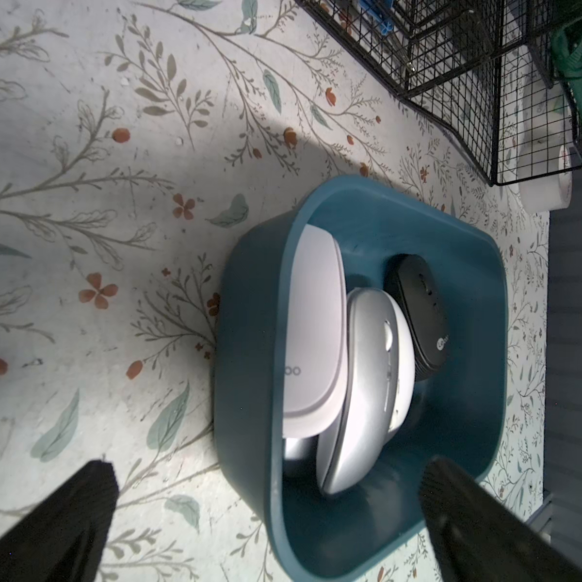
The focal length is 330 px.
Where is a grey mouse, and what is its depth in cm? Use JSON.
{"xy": [353, 439], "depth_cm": 16.6}
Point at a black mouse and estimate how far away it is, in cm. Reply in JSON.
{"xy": [411, 287], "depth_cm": 25.4}
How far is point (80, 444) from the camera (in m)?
0.134
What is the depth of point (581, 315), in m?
0.598
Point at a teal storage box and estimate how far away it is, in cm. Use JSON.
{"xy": [330, 536], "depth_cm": 15.6}
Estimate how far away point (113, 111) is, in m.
0.141
